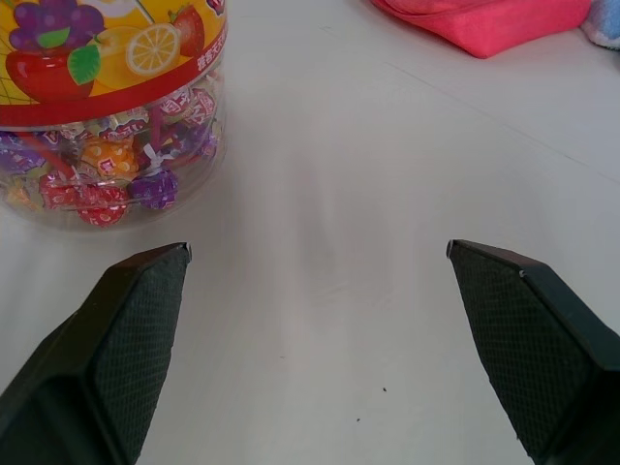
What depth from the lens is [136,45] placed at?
13.1 cm

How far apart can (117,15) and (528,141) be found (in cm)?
27.7

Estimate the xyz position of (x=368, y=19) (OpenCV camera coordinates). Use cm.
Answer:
(6.2, -20.0, 36.2)

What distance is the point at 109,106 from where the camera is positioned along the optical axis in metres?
0.14

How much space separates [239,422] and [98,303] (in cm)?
10.7

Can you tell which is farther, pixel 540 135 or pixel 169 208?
pixel 540 135

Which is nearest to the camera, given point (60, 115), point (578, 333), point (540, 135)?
point (578, 333)

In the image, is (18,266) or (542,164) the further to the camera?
(542,164)

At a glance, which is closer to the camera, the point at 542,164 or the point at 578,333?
the point at 578,333

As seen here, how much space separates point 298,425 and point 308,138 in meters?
0.18

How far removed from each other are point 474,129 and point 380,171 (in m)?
0.09

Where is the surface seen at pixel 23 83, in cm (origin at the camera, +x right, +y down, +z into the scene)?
(-9.0, -4.7, 12.3)

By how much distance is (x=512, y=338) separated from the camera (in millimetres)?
74

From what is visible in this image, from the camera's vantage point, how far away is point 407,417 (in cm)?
16.0

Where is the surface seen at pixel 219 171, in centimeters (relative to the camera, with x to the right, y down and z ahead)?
(-5.0, -3.5, 23.1)

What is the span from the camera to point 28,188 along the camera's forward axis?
179 mm

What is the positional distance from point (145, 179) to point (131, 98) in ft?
0.17

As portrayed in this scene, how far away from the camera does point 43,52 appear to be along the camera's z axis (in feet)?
0.38

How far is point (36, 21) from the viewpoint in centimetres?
11.1

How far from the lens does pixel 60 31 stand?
115 mm

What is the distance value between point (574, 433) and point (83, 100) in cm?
16.2

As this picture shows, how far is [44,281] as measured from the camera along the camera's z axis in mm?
175

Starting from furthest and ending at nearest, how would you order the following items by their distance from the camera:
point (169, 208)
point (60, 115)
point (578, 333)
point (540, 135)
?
point (540, 135) > point (169, 208) > point (60, 115) > point (578, 333)
